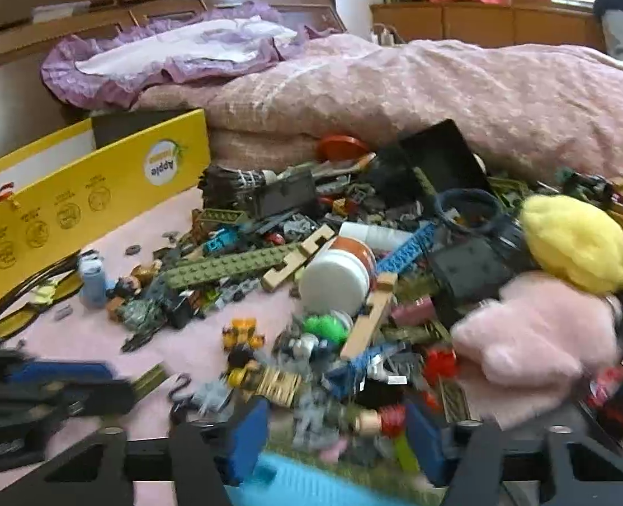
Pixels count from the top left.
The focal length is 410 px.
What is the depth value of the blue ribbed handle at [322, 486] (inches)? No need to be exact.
5in
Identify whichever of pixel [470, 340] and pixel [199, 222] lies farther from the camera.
pixel [199, 222]
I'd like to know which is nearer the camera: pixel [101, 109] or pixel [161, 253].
pixel [161, 253]
